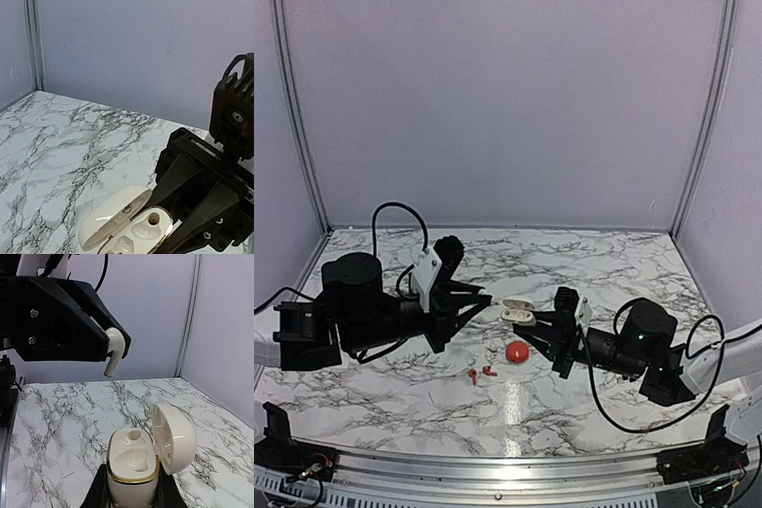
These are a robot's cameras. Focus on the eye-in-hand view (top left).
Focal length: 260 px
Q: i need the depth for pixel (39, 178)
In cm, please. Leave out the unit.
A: 50.3
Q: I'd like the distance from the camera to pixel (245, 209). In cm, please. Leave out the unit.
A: 18.4
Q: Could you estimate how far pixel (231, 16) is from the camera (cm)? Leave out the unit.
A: 57.7
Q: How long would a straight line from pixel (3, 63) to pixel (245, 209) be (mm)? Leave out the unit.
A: 767
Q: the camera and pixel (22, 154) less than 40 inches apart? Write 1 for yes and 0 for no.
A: 1
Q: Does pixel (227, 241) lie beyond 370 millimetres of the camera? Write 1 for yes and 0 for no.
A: 0
